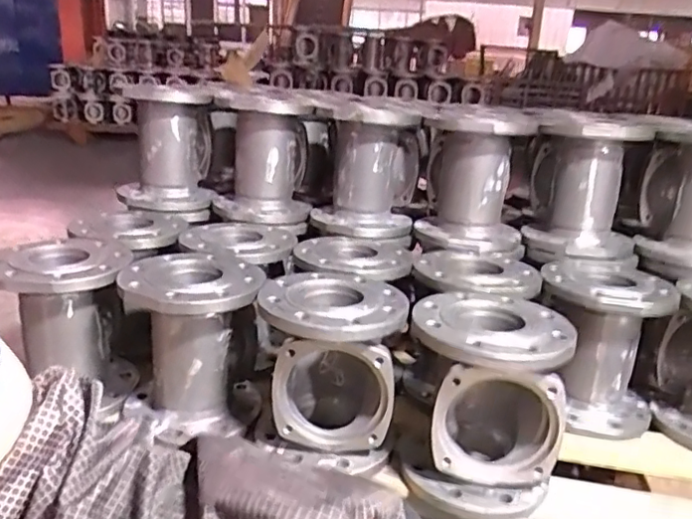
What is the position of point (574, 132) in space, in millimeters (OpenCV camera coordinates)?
(344, -191, 884)

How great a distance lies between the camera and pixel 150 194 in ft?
3.618

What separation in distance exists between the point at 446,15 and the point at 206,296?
2.345m

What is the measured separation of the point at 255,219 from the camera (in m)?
1.058

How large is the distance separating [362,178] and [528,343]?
467mm

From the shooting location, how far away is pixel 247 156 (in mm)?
1062

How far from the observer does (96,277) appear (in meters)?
0.770

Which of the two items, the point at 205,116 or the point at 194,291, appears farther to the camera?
the point at 205,116

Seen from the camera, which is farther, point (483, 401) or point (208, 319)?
point (483, 401)

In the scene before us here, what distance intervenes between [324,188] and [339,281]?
1.573 feet

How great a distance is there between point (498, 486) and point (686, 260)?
1.686 feet

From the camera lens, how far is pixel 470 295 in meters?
0.793

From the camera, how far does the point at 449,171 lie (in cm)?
105.9

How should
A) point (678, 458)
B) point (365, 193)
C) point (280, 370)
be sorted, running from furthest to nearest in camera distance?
point (365, 193), point (678, 458), point (280, 370)

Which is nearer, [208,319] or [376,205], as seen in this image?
[208,319]

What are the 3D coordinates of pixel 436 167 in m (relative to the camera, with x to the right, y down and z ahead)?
(0.171, -0.173, 1.103)

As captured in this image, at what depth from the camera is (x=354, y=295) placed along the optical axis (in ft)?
2.555

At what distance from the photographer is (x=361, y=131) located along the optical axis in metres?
1.022

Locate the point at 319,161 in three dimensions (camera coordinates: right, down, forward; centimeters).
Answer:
(-5.6, -20.9, 125.1)

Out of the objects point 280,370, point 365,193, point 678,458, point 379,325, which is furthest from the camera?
point 365,193

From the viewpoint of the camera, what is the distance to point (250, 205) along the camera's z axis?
1087 millimetres

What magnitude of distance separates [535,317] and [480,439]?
0.214m

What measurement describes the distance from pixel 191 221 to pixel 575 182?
0.687m
